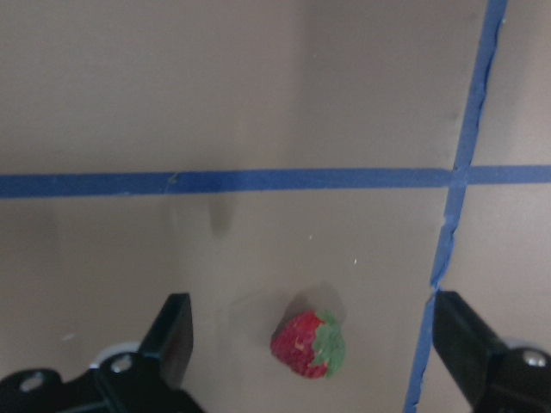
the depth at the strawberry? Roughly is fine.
About 186 mm
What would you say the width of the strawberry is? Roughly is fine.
About 32 mm
